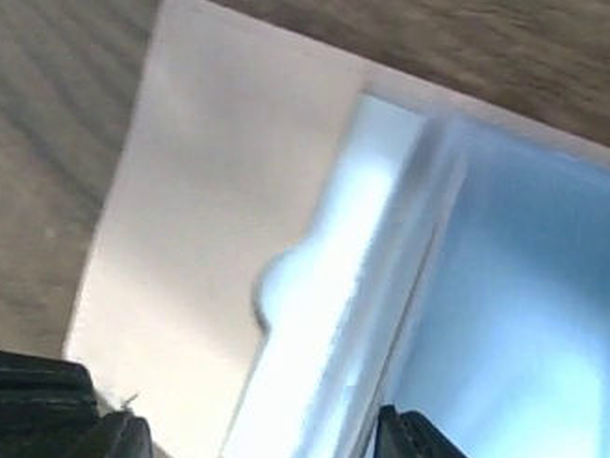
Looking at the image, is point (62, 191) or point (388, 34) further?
point (62, 191)

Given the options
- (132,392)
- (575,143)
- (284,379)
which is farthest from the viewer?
(132,392)

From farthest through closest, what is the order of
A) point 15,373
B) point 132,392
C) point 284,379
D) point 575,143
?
point 132,392
point 284,379
point 575,143
point 15,373

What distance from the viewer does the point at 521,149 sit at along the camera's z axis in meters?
0.137

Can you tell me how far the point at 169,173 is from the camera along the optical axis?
0.179 meters

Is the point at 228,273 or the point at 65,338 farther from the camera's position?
the point at 65,338

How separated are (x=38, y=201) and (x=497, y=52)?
0.133 meters

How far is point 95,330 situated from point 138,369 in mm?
17

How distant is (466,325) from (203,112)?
7.8 cm

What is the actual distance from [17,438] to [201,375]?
81 millimetres

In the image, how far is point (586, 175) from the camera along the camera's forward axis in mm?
133

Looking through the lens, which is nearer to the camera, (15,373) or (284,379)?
(15,373)

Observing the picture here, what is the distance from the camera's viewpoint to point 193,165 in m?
0.175

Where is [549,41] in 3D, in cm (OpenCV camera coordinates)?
(4.5, -3.5, 13.5)

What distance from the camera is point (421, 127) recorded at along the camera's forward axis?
147 mm

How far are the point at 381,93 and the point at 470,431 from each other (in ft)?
0.226

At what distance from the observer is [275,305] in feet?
0.541

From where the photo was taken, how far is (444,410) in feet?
0.475

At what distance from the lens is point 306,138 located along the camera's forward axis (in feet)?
0.524

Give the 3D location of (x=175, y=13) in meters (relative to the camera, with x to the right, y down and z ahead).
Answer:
(-0.032, -0.053, 0.175)

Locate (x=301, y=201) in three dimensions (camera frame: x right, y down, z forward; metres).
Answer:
(-0.001, -0.006, 0.162)

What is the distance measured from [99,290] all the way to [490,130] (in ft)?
0.362

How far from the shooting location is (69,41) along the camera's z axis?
0.193 m
